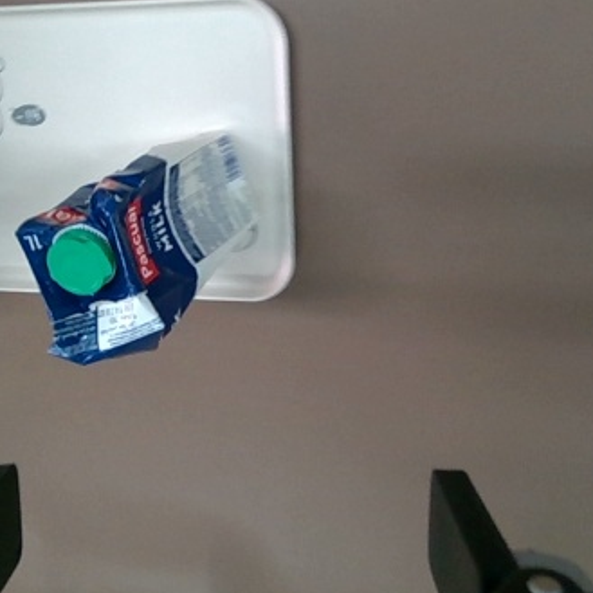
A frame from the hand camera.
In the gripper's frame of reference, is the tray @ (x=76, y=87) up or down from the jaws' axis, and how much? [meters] 0.126 up
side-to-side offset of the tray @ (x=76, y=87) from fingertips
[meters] 0.135 left
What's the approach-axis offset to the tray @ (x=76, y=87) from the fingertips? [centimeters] 37.0
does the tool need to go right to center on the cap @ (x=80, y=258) No.
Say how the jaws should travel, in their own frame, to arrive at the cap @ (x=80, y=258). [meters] 0.086 left, then 0.026 up, then 0.189 forward
